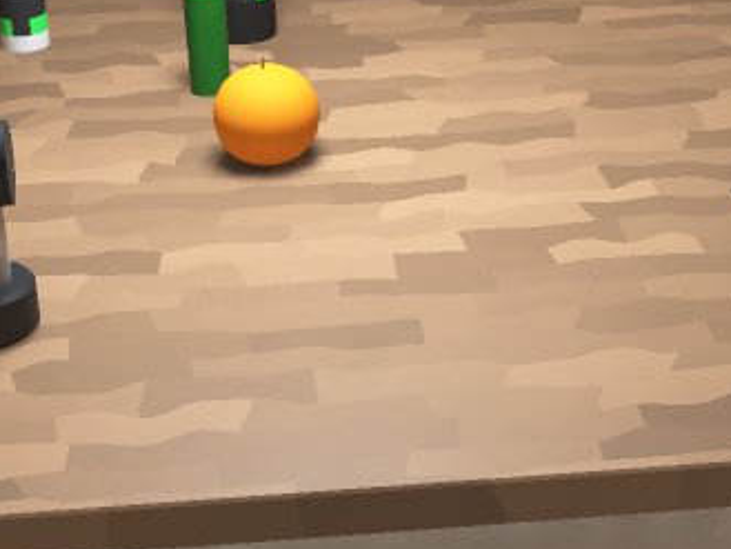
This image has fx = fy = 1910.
Q: Nearer to camera: pixel (x=372, y=190), or pixel (x=714, y=516)? Reply in plain English.
A: Comparing pixel (x=372, y=190) and pixel (x=714, y=516), the smaller distance from the camera belongs to pixel (x=372, y=190).
Q: Please verify whether the lens is less than 70 centimetres from the cylinder at (x=205, y=38). Reply YES or NO.
A: NO
Q: Work out how far pixel (x=307, y=52) is from the camera's viewpoint. Reply in plain English.
A: From where the picture was taken, pixel (x=307, y=52) is about 171 centimetres away.
Q: Less than 300 centimetres from the camera: is that where pixel (x=23, y=281) is? Reply YES or NO.
A: YES
Q: How far into the scene is pixel (x=341, y=381), counting from the camera? Reply in plain English.
A: The z-distance from the camera to pixel (x=341, y=381) is 116 centimetres.
Q: How long would a straight line from pixel (x=307, y=52) to pixel (x=414, y=221) be? Reply in plain English.
A: The distance from pixel (x=307, y=52) to pixel (x=414, y=221) is 38 centimetres.
Q: Depth estimate for pixel (x=469, y=227), please. Reply in plain English.
A: The distance between the lens and pixel (x=469, y=227) is 135 centimetres.
